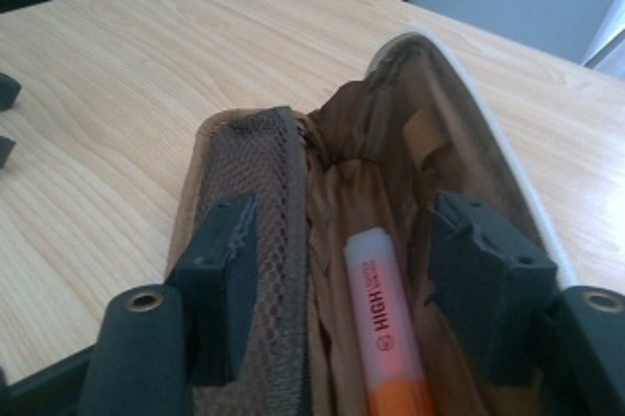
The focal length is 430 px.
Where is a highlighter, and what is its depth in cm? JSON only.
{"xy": [401, 405], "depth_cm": 16.4}
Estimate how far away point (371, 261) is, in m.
0.213
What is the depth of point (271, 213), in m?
0.180
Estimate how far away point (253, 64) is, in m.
0.380
